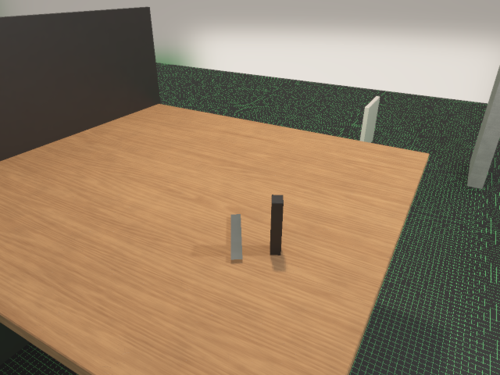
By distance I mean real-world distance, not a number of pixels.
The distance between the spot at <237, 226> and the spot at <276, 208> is 0.162 m.
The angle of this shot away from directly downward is 61°.
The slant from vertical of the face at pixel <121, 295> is 90°.
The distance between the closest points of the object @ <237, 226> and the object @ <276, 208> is 0.057 m.
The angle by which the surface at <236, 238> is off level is 0°.
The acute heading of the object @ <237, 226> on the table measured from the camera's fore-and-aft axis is 3°.
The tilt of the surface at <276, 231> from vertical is 0°.
